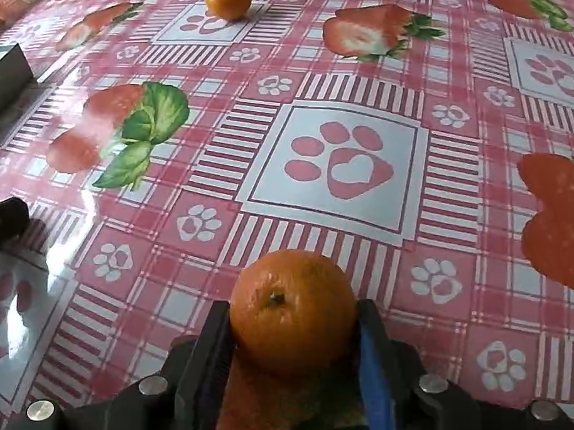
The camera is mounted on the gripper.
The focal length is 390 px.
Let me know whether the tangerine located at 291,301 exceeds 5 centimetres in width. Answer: no
